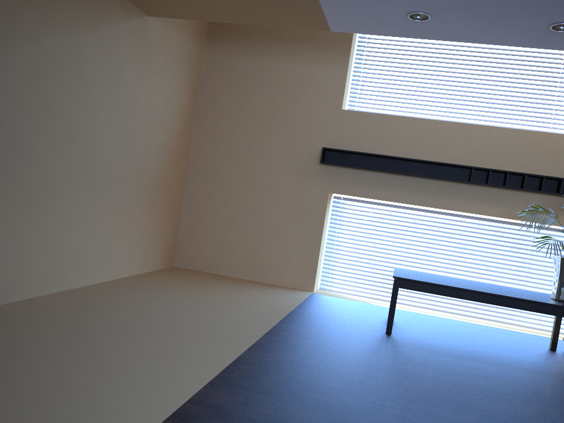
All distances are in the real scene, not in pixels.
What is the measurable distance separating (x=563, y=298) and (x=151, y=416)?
4419mm

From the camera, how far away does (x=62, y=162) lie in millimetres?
4935

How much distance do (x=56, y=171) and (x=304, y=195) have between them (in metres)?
3.42

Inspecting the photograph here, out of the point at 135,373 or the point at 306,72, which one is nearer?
the point at 135,373

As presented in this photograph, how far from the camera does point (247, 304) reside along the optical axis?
5.83m

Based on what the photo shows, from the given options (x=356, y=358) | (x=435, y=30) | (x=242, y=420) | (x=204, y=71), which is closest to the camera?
(x=242, y=420)

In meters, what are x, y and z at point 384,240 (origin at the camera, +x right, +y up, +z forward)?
(1.45, -0.41, 7.41)

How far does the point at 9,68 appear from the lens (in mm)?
4155

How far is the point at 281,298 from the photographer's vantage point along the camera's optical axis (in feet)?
21.3

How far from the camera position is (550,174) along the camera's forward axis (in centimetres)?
663

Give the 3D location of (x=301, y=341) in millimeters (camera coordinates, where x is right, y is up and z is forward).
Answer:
(177, -1149, 4650)

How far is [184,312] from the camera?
5061mm

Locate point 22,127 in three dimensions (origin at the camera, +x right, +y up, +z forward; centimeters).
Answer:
(-212, 69, 438)

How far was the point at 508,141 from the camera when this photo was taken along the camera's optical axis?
6.74 metres

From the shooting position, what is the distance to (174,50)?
267 inches

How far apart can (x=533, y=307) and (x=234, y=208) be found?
409 centimetres

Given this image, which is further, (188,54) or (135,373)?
(188,54)

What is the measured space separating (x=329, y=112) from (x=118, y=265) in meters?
3.42

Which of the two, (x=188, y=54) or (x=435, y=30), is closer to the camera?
(x=435, y=30)

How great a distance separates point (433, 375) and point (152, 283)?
11.3 ft

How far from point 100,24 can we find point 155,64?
1.19 meters

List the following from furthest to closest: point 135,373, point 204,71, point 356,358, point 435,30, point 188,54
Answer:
point 204,71 → point 188,54 → point 435,30 → point 356,358 → point 135,373

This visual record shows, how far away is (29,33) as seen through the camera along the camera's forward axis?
4303mm
